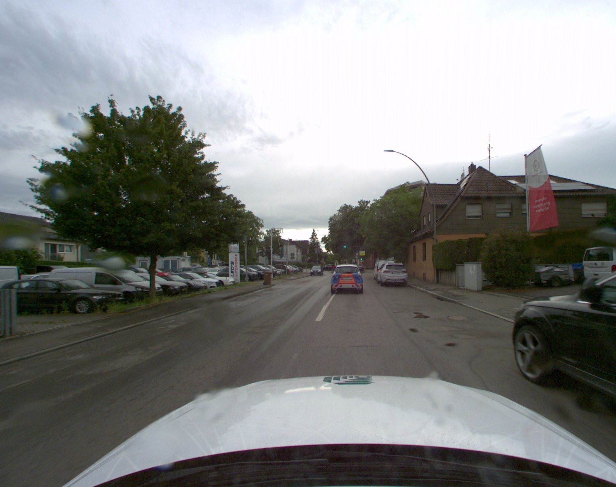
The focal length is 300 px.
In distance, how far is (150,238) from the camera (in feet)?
37.8

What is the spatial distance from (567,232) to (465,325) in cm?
2059

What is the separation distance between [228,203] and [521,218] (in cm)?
2053

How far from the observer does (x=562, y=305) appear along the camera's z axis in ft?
10.1

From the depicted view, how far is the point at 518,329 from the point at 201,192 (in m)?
13.0

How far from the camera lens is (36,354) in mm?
6411

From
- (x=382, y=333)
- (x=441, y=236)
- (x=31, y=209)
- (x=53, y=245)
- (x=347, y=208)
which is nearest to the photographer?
(x=382, y=333)

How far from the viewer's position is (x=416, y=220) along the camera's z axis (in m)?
31.5

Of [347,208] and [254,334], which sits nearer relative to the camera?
[254,334]

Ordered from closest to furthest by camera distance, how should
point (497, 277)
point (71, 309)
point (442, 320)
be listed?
point (442, 320), point (71, 309), point (497, 277)

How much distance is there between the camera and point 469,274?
1532 cm

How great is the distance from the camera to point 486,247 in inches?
589

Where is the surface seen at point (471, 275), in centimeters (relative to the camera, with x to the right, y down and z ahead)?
(894, 173, 1519)

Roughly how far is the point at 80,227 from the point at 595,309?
13721 millimetres

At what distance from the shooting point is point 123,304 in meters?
12.8

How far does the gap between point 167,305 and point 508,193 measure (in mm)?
23053

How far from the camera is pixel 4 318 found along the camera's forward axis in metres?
7.89

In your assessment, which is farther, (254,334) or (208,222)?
(208,222)

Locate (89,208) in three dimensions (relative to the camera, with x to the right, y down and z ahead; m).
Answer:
(-7.69, -1.19, 11.84)

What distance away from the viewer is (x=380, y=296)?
13488 millimetres

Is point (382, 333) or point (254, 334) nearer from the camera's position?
point (382, 333)

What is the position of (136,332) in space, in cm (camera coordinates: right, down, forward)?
(-430, 228, 811)

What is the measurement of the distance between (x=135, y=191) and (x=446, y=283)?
17978mm
